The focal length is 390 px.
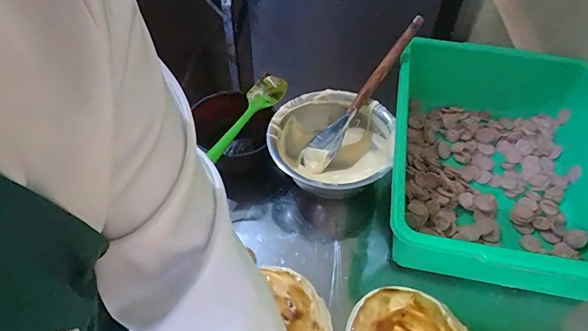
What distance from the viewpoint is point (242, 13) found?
127.4cm

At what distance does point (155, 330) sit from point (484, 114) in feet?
2.170

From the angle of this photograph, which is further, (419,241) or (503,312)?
(503,312)

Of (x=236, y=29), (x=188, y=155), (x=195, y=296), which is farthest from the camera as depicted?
(x=236, y=29)

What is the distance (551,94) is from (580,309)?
1.149 ft

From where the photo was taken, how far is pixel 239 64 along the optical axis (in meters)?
1.435

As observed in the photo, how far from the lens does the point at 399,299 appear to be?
0.499 meters

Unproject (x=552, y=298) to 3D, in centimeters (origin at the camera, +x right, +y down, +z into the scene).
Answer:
(35.2, 18.2, 53.3)

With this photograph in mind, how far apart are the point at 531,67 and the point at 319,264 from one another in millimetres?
486

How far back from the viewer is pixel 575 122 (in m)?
0.670

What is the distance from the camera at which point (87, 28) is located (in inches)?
6.38

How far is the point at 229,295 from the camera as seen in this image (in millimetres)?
307

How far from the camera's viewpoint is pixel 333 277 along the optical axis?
0.540 m

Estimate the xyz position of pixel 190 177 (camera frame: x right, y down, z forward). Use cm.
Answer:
(-7.2, 0.8, 27.0)

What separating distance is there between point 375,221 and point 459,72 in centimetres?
30.9

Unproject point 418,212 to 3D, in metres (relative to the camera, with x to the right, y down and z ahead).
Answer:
(0.175, 0.067, 0.550)

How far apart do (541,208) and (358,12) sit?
673 millimetres

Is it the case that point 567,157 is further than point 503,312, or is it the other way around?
point 567,157

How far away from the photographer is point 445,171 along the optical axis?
629 millimetres

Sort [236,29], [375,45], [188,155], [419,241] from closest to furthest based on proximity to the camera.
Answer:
[188,155]
[419,241]
[375,45]
[236,29]

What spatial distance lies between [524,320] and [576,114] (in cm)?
35.8

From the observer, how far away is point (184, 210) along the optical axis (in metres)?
0.268
